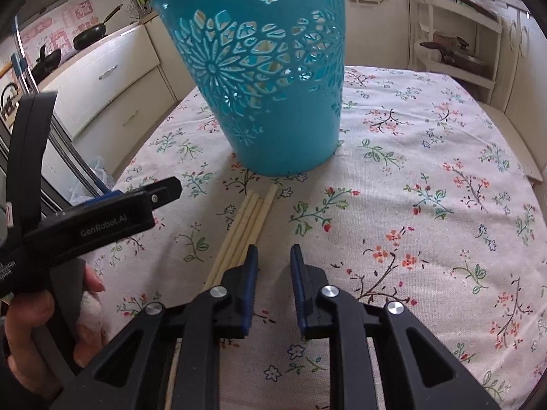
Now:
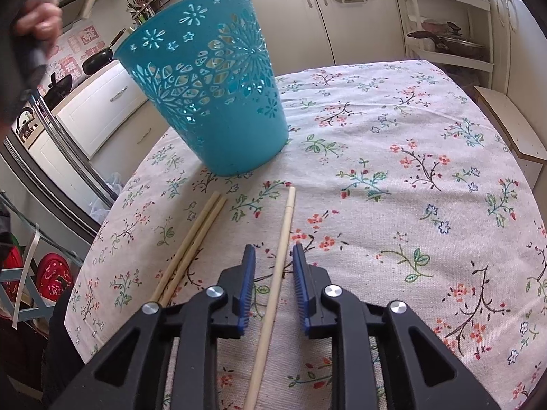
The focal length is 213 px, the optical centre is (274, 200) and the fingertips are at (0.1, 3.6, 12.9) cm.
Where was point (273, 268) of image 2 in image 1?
[359, 290]
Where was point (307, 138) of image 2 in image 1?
[362, 143]
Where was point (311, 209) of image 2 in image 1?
[387, 225]
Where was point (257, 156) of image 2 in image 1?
[316, 157]
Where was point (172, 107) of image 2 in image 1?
[233, 82]
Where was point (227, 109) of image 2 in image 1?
[306, 98]
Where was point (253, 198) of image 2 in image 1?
[316, 207]
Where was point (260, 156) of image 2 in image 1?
[319, 158]
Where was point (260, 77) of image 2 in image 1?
[341, 69]
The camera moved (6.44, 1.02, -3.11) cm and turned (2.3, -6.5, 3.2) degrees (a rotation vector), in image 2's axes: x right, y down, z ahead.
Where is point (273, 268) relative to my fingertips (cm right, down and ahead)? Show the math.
Same point in image 1: (359, 290)
Lens distortion: too large to triangulate
Depth by eye ~ 12.9 cm
Right of the camera ~ -0.1 cm
Down from the camera ~ 4.3 cm
From the fingertips = (right, down, depth) - fingertips = (-0.1, 4.3, 12.9) - (0.1, 3.6, 12.9) = (-0.2, 0.7, 0.0) cm
Between the fingers? yes
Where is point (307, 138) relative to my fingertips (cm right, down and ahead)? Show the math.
Same point in image 1: (362, 143)
Lens distortion: too large to triangulate
Depth by eye ~ 19.8 cm
Right of the camera ~ 3.2 cm
Down from the camera ~ -6.0 cm
From the fingertips = (right, down, depth) - fingertips = (3.2, -6.0, 19.8) - (0.1, 3.6, 12.9) = (3.1, -9.6, 6.9) cm
Between the fingers? no
